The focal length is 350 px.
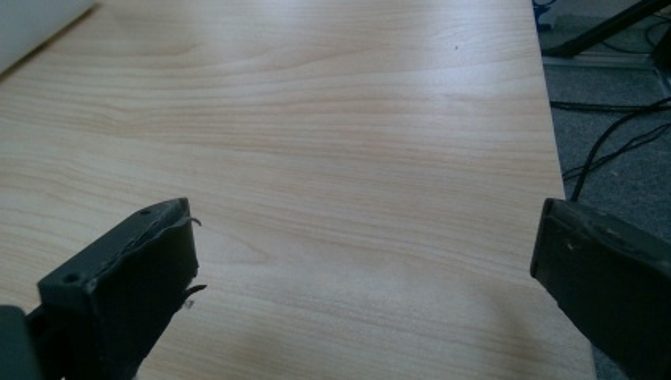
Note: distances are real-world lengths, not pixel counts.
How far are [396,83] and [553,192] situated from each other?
0.286ft

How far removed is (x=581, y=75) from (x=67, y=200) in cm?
129.3

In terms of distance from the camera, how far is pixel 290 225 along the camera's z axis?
0.13m

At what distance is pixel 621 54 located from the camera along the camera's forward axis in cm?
105.5

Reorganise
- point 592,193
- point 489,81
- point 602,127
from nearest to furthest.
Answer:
point 489,81 → point 592,193 → point 602,127

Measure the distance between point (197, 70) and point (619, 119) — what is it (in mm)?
1123

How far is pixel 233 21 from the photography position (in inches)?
9.10

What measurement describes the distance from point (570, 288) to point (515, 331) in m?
0.03

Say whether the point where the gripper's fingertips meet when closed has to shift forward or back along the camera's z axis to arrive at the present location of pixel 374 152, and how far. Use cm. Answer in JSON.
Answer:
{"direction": "forward", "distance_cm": 3.4}

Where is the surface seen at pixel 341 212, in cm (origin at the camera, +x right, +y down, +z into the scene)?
(0.2, 0.9, 13.0)

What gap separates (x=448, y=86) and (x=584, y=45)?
1.18m

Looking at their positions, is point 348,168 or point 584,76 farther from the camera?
point 584,76

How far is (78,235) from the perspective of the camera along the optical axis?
0.14m

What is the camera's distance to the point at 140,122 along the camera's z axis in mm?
176

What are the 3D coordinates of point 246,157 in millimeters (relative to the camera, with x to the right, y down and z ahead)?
(-39, -14, 153)

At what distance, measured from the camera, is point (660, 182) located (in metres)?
0.80

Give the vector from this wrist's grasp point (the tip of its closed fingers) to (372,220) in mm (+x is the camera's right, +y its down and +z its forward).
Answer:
(5, 5, 14)

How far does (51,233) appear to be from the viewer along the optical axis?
140mm

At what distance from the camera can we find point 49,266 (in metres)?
0.13

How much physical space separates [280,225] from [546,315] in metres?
0.09

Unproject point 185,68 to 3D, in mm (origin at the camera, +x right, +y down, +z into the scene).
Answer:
(-88, -71, 202)

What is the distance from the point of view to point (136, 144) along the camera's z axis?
167 millimetres

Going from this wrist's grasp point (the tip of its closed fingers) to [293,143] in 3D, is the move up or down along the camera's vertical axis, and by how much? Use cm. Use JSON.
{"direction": "up", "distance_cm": 2.7}

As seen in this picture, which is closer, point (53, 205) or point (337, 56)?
point (53, 205)

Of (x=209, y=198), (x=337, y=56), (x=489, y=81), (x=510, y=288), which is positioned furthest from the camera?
(x=337, y=56)

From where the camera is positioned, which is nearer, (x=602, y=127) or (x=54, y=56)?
(x=54, y=56)

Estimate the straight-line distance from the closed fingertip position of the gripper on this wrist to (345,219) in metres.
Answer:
0.02
